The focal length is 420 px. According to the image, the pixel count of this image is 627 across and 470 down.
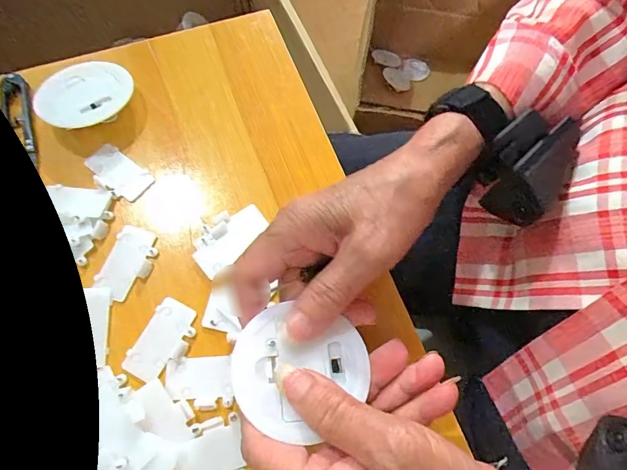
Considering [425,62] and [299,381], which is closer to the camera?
[299,381]

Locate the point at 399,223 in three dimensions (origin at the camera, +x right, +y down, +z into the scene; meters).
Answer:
(0.041, -0.006, 0.202)

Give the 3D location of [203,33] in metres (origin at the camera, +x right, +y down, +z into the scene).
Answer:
(-0.090, -0.164, 0.344)

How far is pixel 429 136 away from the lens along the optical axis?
22.6 cm

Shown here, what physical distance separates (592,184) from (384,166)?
112mm

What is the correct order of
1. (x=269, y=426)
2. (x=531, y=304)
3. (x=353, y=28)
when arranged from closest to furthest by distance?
(x=269, y=426) → (x=531, y=304) → (x=353, y=28)

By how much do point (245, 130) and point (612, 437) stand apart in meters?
0.273

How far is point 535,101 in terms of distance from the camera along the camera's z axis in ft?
0.787

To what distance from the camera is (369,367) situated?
213mm

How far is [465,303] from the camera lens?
0.963ft

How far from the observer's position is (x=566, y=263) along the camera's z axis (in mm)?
229

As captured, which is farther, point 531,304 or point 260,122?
point 260,122

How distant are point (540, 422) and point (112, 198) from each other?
30.0cm

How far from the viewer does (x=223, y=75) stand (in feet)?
1.090

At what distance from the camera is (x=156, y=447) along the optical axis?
225 millimetres

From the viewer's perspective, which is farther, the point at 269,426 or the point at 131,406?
the point at 131,406

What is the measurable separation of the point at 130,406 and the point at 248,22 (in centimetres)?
30.0

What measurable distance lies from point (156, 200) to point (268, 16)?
18.5 centimetres

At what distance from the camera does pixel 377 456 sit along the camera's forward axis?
0.536 feet

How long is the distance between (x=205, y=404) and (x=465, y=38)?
948 millimetres

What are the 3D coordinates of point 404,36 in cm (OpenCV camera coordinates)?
(19.1, -41.9, 89.1)

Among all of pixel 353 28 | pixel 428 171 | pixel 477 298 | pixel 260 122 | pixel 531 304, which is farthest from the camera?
pixel 353 28

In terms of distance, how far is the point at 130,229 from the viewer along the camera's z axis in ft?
0.909
